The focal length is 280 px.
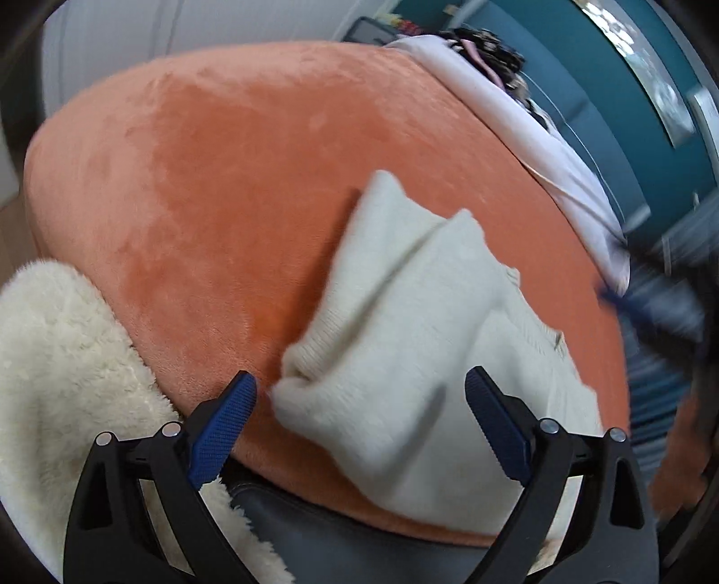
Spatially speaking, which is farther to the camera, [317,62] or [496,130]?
[496,130]

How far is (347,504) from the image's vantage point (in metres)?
0.109

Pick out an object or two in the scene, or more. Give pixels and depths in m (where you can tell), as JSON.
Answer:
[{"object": "orange plush bed cover", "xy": [216, 180], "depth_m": 0.142}, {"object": "pale sheet", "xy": [530, 144], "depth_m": 0.716}, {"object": "small cream knit sweater", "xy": [405, 324]}, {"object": "cream fluffy blanket", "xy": [59, 360]}, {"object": "teal wall", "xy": [607, 112]}]

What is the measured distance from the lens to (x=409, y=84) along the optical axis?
1.522 feet

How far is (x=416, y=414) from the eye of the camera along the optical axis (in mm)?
126

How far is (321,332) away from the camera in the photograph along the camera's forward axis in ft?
0.419

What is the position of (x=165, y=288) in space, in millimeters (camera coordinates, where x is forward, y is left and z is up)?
(106, 91, 2)

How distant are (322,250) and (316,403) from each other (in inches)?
3.58

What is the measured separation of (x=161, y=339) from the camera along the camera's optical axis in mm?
97

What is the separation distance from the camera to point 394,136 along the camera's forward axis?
28.7 centimetres

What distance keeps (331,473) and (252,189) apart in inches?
6.50

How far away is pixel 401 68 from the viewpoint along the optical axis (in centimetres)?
51.0

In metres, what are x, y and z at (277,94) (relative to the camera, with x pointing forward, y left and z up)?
(0.210, 0.080, 0.194)

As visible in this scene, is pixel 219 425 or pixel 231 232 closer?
pixel 219 425

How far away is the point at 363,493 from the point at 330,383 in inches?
2.58

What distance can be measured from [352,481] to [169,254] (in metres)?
0.143

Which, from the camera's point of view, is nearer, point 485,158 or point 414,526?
point 414,526

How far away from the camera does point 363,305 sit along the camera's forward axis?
14.3 centimetres
